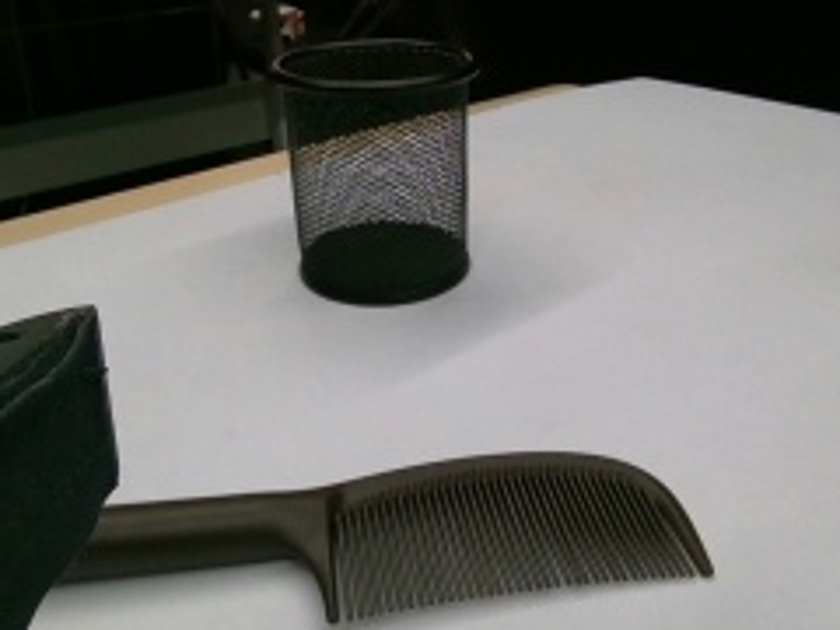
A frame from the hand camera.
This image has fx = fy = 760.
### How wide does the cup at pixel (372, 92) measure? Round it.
For the cup at pixel (372, 92), the width is 8 centimetres.

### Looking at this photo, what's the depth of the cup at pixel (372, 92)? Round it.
From the viewpoint of this photo, the cup at pixel (372, 92) is 29 centimetres away.

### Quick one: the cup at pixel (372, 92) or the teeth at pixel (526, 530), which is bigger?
Judging true size, the larger of the cup at pixel (372, 92) and the teeth at pixel (526, 530) is the cup.

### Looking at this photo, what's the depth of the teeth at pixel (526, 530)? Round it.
The photo places the teeth at pixel (526, 530) at a depth of 22 centimetres.

